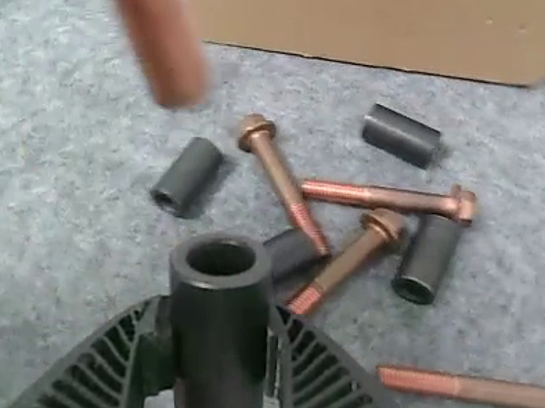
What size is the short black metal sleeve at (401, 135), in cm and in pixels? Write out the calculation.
Real span ≈ 3.5 cm
Edge pixels: (366, 119), (436, 152)
Span in the image = √((436 - 366)² + (152 - 119)²) = 77 px
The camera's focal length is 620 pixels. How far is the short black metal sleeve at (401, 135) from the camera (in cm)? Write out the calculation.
Depth = focal length · real span / span in the image = 620 · 3.5 / 77 = 28.2 cm
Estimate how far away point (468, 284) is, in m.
0.26
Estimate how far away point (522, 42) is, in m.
0.29
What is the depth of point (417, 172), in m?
0.29
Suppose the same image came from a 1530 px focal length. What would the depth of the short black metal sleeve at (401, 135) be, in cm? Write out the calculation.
Depth = focal length · real span / span in the image = 1530 · 3.5 / 77 = 69.5 cm
